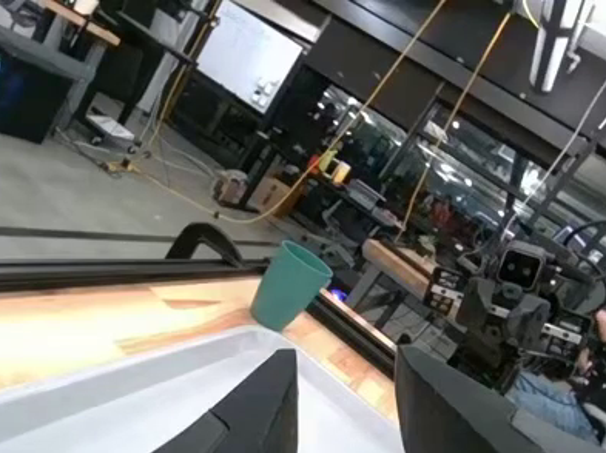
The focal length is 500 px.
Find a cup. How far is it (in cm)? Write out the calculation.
Pixel: (299, 275)
Edge pixels: (263, 275), (309, 301)
Span in the image = √((309 - 263)² + (301 - 275)²) = 53 px
Real span ≈ 6.8 cm
Distance = focal length · real span / span in the image = 500 · 6.8 / 53 = 64.2 cm
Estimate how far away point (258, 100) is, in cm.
507.9
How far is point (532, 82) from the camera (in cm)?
463.1
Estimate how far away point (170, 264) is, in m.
0.618
